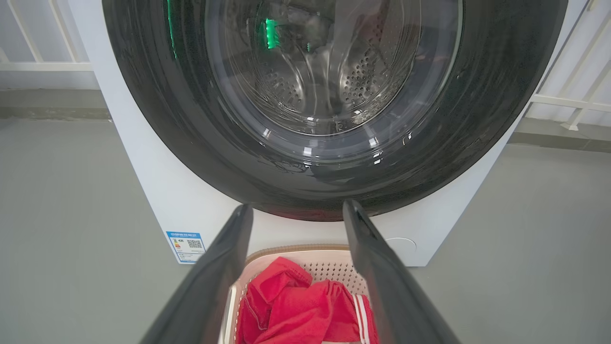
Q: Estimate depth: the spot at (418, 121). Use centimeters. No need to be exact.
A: 31
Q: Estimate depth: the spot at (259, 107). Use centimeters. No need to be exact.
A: 31
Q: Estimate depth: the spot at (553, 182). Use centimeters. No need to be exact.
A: 84
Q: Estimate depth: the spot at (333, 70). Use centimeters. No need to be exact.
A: 30
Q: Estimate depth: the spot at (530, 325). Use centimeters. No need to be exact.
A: 44
